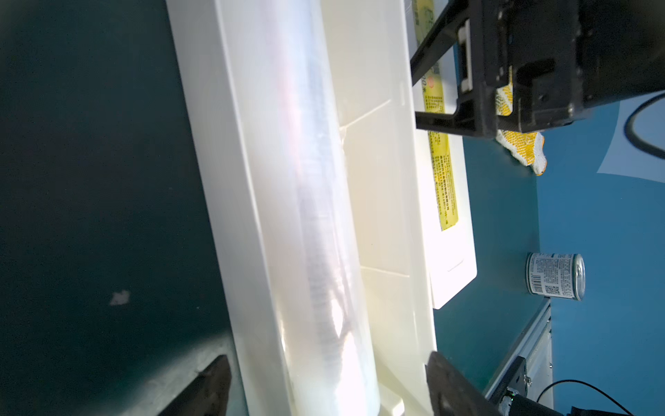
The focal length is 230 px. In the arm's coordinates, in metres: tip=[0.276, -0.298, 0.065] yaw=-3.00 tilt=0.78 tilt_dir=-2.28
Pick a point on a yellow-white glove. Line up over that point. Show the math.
Yellow-white glove: pixel (522, 147)
Going straight down, the gripper lands at: (322, 346)
Error right in the picture ~ 0.404 m
Error up in the picture ~ 0.159 m
Picture right, in the arm's axes = (cos(yaw), sin(yaw)) = (cos(-3.00), sin(-3.00)) = (-0.990, -0.141)
Picture up, in the arm's axes = (-sin(yaw), cos(yaw)) = (0.141, -0.990)
Move = error right * picture right + error up * picture up = 0.404 * (-0.990, -0.141) + 0.159 * (0.141, -0.990) = (-0.378, -0.214) m
Goal = tip + move = (0.276, -0.298) + (-0.378, -0.214) = (-0.102, -0.512) m
Distance to move = sqrt((-0.378)**2 + (-0.214)**2) = 0.434 m
Already lined up (within 0.02 m)? 0.434 >= 0.02, so no
